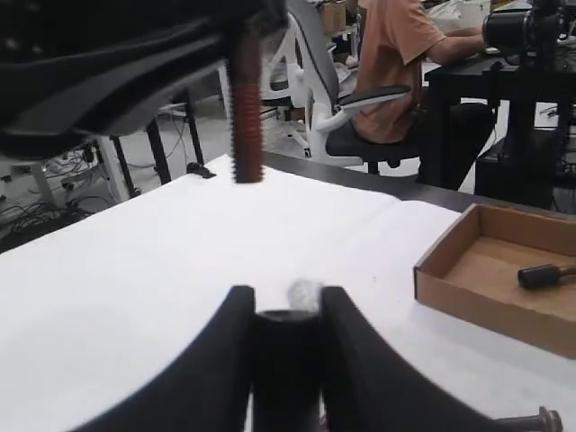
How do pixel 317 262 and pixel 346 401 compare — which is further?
pixel 317 262

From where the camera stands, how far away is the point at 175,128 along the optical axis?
358.3 cm

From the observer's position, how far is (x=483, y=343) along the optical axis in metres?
0.389

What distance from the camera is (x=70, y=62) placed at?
117mm

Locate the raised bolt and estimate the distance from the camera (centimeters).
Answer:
(245, 117), 13.0 centimeters

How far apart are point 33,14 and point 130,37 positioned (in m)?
0.028

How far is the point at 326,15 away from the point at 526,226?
3255mm

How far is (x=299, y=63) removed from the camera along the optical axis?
2.794 m

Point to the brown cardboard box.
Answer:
[468, 288]

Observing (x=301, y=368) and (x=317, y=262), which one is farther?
(x=317, y=262)

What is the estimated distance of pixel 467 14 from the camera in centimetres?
527.2

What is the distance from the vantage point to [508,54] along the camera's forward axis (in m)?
1.068

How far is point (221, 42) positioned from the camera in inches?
4.84

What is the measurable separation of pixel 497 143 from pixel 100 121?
1.917 meters

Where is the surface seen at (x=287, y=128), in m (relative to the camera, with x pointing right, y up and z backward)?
(-0.014, 0.529, -3.430)

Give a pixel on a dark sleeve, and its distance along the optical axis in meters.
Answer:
(286, 351), 0.099 meters

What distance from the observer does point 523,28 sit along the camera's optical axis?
96.7 cm

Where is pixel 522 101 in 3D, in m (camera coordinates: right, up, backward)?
(0.670, 0.273, -1.277)

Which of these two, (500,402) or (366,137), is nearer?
(500,402)

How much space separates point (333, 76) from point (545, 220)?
150.9 centimetres
